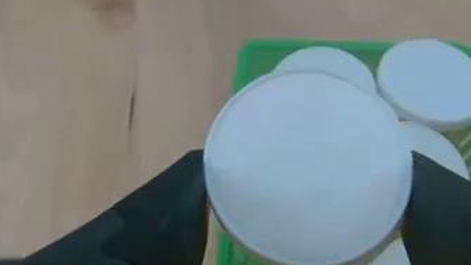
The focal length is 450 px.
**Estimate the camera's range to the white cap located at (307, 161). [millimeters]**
It's about 98 mm away.

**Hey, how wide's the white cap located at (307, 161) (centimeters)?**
4.5 cm wide.

